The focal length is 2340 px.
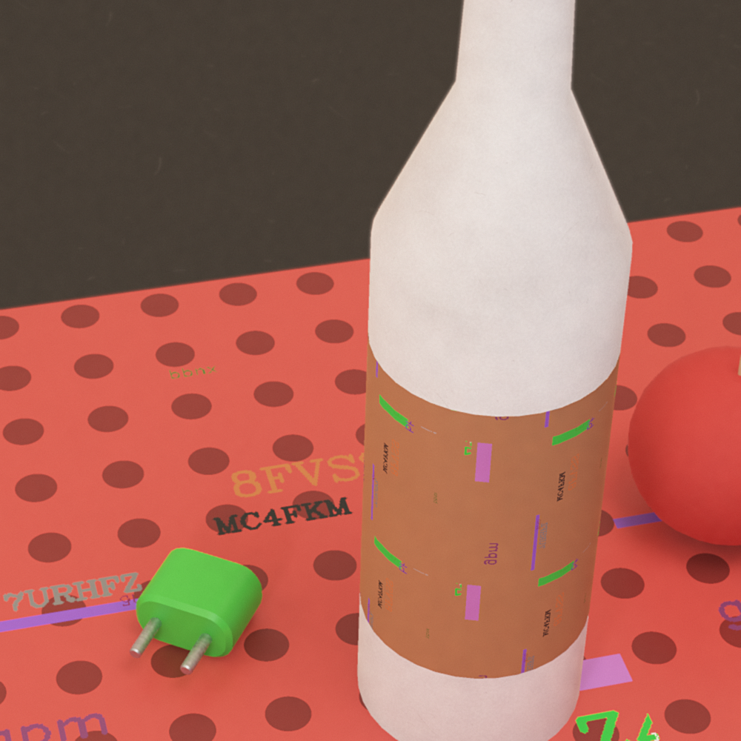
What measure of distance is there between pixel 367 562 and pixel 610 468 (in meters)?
0.165

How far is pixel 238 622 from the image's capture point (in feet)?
2.608

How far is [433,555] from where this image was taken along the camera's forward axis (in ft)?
2.343

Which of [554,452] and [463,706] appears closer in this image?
[554,452]

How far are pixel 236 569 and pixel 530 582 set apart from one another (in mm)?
127

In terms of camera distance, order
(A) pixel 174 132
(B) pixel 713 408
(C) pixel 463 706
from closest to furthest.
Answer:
(C) pixel 463 706 → (B) pixel 713 408 → (A) pixel 174 132

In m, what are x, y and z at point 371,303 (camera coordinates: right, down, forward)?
(0.000, -0.020, 0.687)

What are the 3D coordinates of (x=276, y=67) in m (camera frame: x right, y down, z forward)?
(-0.112, -0.363, 2.795)

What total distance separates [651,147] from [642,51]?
8.20 inches

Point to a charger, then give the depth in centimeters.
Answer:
(197, 605), 79.0 centimeters

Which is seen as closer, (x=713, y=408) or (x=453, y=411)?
(x=453, y=411)

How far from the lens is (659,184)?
8.618ft

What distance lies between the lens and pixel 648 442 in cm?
82.4

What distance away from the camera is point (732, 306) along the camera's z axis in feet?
3.154

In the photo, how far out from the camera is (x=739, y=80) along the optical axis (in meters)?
2.798

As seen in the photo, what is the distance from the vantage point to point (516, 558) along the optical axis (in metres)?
0.711

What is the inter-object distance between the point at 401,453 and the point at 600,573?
16.6 cm

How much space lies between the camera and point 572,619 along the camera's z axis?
0.747 metres
